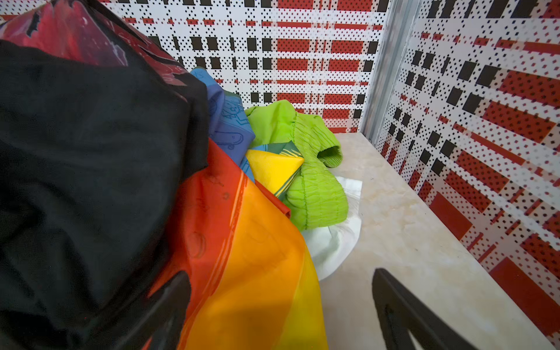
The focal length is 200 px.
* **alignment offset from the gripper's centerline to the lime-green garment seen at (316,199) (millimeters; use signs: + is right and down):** 36, 28
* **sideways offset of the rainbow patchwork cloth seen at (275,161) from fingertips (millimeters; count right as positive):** -5
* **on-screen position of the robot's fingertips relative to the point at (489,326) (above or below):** above
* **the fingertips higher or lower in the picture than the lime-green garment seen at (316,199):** lower
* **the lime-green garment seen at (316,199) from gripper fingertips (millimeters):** 114
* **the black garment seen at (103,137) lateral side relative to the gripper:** left
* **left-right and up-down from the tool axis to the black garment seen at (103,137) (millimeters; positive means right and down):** -80, -60
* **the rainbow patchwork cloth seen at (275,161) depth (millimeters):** 191
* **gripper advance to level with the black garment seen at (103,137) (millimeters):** 25
